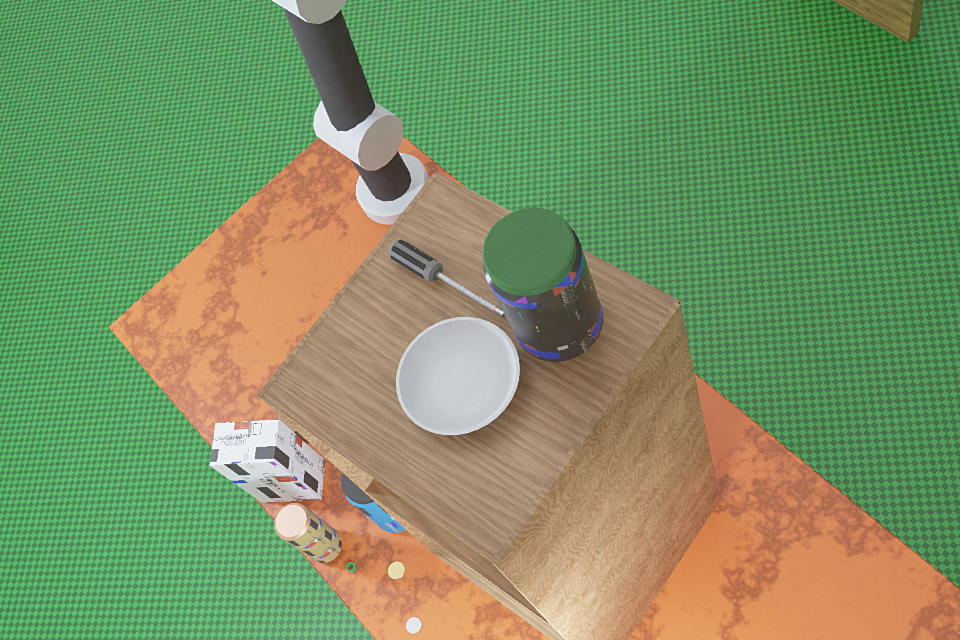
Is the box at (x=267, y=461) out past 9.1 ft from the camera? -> no
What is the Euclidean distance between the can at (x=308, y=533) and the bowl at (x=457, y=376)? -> Straight line: 2.0 ft.
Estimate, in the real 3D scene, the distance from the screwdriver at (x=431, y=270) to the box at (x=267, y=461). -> Somewhere around 1.9 ft.
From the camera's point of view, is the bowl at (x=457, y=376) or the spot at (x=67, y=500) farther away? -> The spot at (x=67, y=500) is deeper.
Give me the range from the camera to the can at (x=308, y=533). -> The depth is 5.1 ft.
